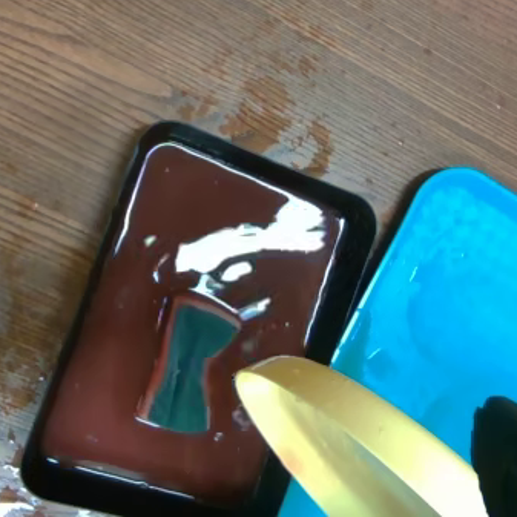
How far are the gripper fingertips from the black tray at (102, 379), in metres? Tell me briefly.
Distance is 0.300 m.
